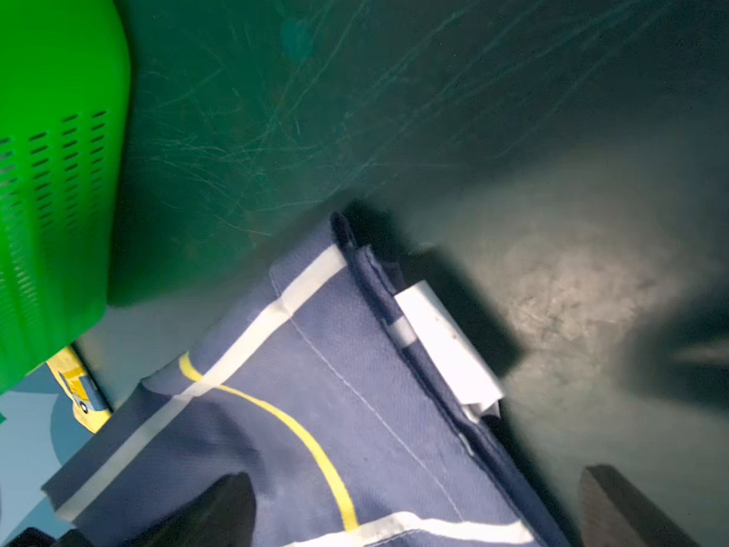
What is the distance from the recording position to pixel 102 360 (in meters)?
0.45

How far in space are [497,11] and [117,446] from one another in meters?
0.23

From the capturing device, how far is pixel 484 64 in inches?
3.73

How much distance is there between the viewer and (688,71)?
71 mm

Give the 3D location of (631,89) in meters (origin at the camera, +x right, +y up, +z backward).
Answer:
(0.055, 0.035, -0.078)

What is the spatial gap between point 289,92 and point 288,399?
0.396ft

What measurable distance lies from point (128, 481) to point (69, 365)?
403 millimetres

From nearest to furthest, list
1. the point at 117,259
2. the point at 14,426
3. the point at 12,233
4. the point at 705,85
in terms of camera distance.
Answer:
the point at 705,85 → the point at 12,233 → the point at 117,259 → the point at 14,426

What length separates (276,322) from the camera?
16.2 centimetres

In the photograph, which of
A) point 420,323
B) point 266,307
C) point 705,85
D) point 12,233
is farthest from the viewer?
point 12,233

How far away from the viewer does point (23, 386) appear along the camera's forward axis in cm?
72.9

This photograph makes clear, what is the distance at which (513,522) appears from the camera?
0.434 feet

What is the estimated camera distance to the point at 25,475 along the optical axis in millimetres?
721

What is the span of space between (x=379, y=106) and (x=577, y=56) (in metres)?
0.05

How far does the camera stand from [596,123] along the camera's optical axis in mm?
84

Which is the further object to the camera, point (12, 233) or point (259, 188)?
point (12, 233)

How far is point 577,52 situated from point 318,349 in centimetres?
11.9

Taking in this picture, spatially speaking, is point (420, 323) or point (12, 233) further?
point (12, 233)

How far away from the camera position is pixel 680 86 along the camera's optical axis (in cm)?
7.2

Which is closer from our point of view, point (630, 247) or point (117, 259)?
point (630, 247)

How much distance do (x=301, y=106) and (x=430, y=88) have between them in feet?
0.16

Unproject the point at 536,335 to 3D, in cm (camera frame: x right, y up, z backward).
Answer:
(5.1, -1.7, -11.3)

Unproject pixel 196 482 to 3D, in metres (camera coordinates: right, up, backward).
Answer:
(-0.083, -0.098, -0.209)
